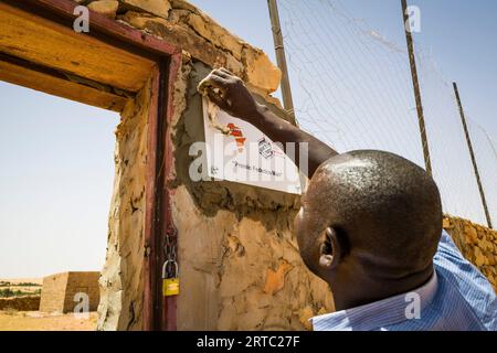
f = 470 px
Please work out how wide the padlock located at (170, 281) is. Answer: The physical width of the padlock located at (170, 281) comes out to 3.3cm.
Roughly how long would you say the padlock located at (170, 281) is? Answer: The estimated length of the padlock located at (170, 281) is 7.5cm.
